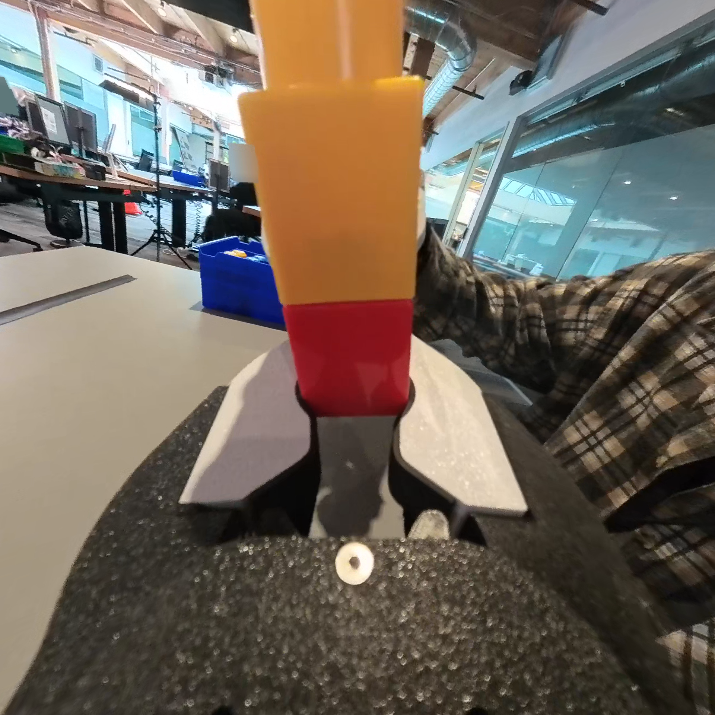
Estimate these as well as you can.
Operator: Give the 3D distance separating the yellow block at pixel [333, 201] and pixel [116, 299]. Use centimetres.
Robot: 55.3
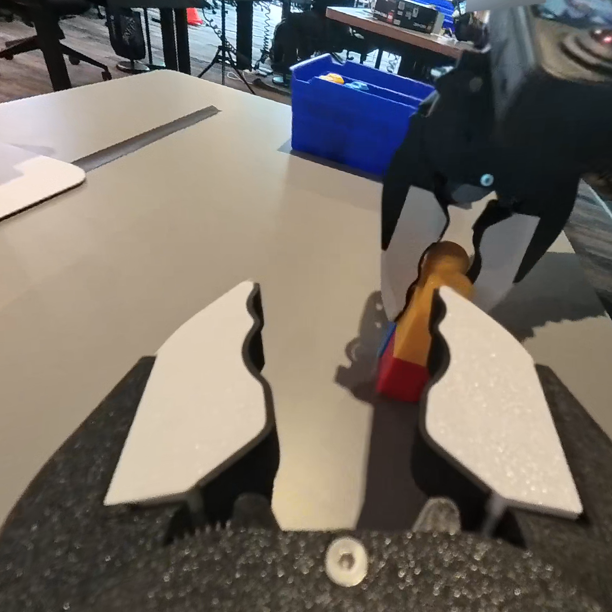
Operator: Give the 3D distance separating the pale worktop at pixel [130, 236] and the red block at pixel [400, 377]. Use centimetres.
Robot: 26.1
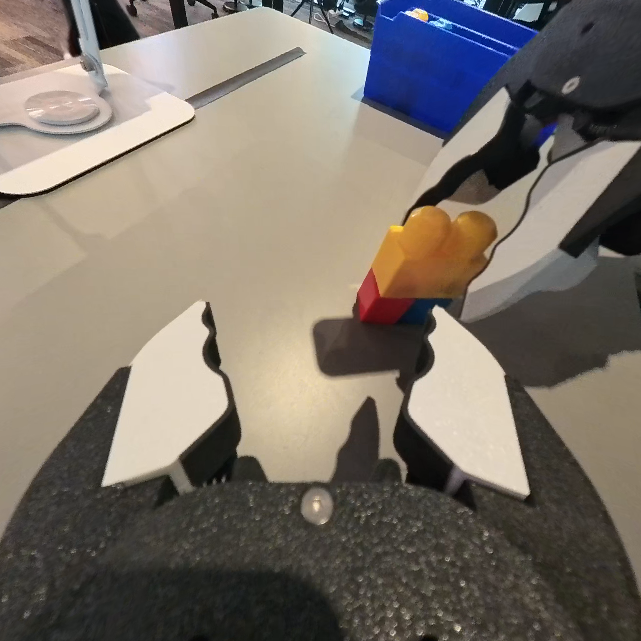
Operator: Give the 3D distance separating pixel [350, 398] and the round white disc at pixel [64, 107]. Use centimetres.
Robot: 40.8
